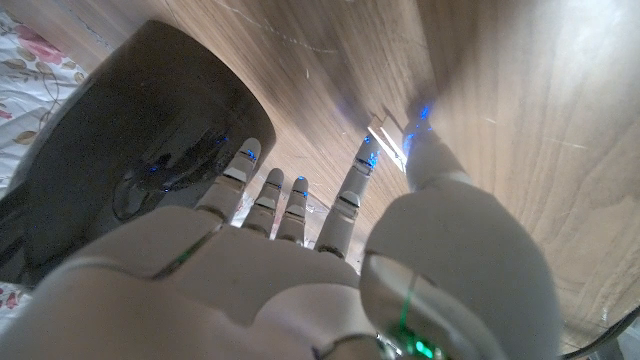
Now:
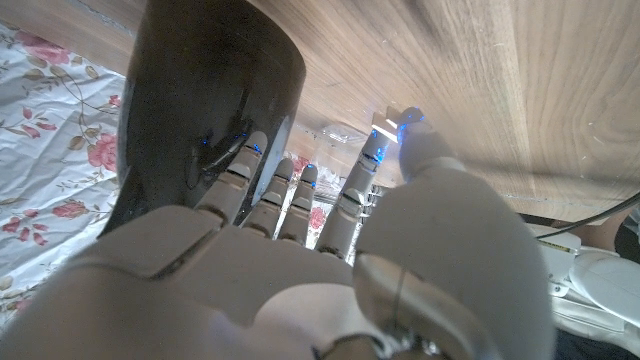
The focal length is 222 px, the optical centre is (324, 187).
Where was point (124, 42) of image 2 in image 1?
hidden
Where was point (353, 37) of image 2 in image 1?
[316, 121]
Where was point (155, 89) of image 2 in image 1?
[96, 111]
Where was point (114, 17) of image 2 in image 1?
[108, 40]
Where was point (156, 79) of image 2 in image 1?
[102, 102]
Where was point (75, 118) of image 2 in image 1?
[38, 114]
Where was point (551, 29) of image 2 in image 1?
[485, 167]
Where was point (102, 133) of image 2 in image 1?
hidden
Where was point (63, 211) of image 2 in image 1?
out of view
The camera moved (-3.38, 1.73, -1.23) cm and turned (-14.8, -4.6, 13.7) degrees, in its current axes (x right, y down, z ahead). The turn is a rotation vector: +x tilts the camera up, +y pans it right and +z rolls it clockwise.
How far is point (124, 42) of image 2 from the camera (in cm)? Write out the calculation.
Same point in image 1: hidden, so can't triangulate
Depth ≈ 30.7 cm
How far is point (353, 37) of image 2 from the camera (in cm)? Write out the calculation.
Same point in image 1: (316, 121)
Lens distortion: small, but non-square pixels can throw off triangulation
Depth ≈ 18.1 cm
